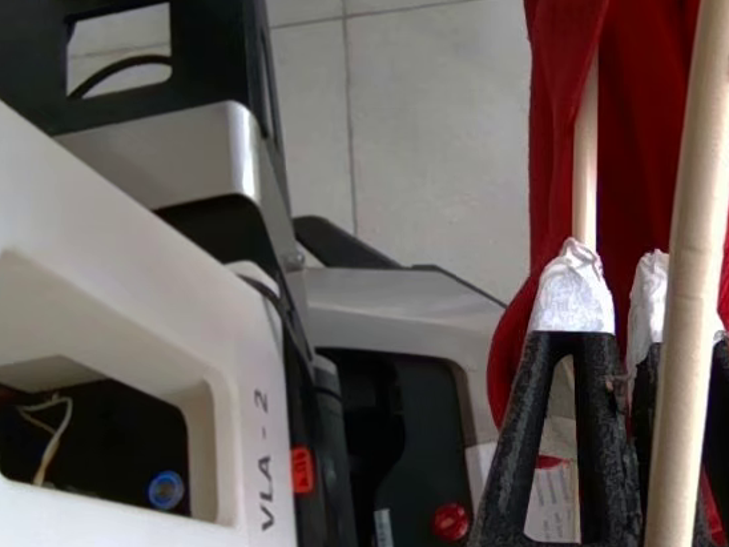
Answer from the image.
Operator: What distance is pixel <421, 545> from the camera at?
Options: 1928mm | 3278mm | 667mm | 1134mm
Robot: 667mm
Operator: What distance is pixel <8, 274> from the camera at?
Options: 63mm | 129mm | 533mm | 262mm
Robot: 262mm
Operator: What distance is pixel <410, 370> from the camera at?
Options: 1570mm | 3394mm | 336mm | 726mm
Robot: 726mm
Operator: What distance is pixel <162, 292> from the camera at?
Options: 327mm | 169mm
Robot: 327mm
Operator: What distance is pixel <217, 175> from the camera at?
Options: 441mm | 771mm
Robot: 441mm
Operator: What distance is pixel <393, 383> from the camera at?
Options: 731mm | 1358mm | 4681mm | 2521mm
Robot: 731mm
